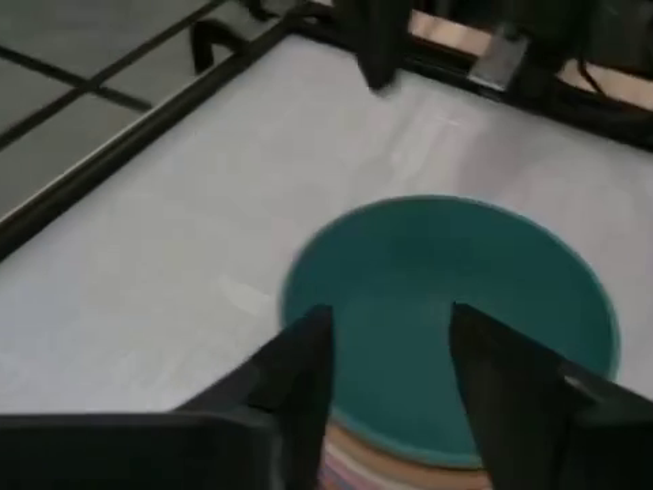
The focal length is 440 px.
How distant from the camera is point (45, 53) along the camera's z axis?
2.372 metres

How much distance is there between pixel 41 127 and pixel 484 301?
7.407 ft

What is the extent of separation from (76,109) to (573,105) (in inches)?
84.93

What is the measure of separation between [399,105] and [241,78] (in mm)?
232

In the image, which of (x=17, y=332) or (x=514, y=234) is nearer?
(x=514, y=234)

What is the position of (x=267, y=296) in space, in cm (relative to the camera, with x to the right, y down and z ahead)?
(-5.3, 4.6, 40.4)

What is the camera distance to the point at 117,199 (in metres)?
0.475

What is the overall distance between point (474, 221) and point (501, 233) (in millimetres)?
17

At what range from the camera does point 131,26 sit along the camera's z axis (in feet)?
8.632

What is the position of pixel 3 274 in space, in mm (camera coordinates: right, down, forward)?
(-288, 26, 406)

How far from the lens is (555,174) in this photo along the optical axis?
0.538 metres

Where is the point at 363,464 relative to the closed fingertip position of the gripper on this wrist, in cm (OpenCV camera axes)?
(-0.1, 7.0, 6.9)

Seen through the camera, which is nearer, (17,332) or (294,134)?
(17,332)

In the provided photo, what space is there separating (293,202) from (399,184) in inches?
5.00

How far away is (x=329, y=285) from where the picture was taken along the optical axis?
244mm

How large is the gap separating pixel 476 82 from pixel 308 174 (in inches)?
12.33

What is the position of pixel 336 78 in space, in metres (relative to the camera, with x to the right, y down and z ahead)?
(0.016, -0.250, 0.661)

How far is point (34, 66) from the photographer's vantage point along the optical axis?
7.482 ft

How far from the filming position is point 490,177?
52.9cm

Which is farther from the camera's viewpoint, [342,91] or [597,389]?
[342,91]

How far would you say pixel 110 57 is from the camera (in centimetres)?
239.2

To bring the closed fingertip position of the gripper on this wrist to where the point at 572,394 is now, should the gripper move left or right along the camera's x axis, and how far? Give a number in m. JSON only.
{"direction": "right", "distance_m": 0.019}

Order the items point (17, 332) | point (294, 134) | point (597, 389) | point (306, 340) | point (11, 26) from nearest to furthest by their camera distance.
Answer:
point (597, 389)
point (306, 340)
point (17, 332)
point (294, 134)
point (11, 26)

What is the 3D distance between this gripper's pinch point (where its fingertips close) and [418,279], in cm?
15.8

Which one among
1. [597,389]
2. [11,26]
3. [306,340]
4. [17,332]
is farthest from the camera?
[11,26]

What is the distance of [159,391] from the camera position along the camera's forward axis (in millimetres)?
342

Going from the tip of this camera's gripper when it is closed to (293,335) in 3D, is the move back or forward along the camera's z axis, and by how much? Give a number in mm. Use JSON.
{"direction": "back", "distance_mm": 21}
